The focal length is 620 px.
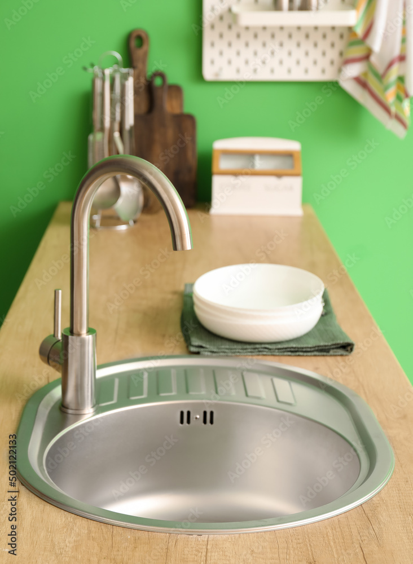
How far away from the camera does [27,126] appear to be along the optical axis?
2.02 metres

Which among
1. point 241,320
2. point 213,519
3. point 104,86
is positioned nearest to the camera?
point 213,519

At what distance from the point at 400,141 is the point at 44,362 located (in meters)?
1.57

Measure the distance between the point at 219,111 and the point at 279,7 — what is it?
14.5 inches

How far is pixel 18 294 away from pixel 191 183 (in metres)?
0.85

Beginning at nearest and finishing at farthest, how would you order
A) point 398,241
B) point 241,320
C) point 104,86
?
point 241,320
point 104,86
point 398,241

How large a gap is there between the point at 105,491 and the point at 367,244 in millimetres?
1494

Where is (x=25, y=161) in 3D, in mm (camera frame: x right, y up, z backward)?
(-602, 400, -2059)

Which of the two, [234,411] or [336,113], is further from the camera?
[336,113]

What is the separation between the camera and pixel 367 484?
0.75 metres

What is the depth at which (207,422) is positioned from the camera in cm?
99

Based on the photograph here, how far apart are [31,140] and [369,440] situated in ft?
5.21

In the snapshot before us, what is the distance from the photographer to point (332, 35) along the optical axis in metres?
1.94

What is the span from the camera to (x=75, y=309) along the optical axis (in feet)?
2.82

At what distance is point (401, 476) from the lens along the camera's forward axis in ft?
2.50

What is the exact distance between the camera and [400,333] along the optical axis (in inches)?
87.0

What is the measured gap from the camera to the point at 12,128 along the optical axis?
2023mm

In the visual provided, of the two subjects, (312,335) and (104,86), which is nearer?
(312,335)

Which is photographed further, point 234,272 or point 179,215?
point 234,272

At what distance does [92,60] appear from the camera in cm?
197

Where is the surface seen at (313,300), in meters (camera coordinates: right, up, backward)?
(0.19, -0.03, -1.10)

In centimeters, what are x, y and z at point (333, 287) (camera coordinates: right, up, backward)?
(29, -1, -140)

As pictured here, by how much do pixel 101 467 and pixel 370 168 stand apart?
4.94 ft
